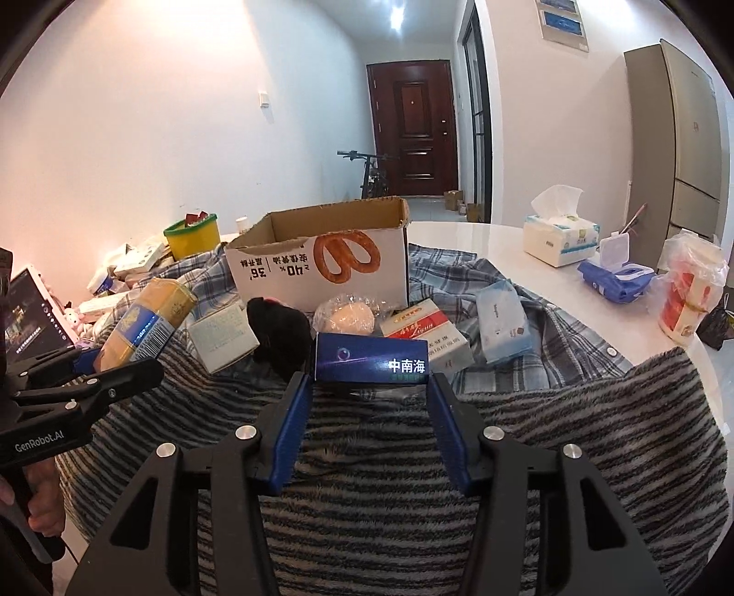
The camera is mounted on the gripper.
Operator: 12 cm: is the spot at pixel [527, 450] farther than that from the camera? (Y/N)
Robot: N
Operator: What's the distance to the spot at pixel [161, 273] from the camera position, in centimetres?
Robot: 43.6 cm
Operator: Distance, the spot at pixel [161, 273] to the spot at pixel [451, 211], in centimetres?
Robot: 337.1 cm
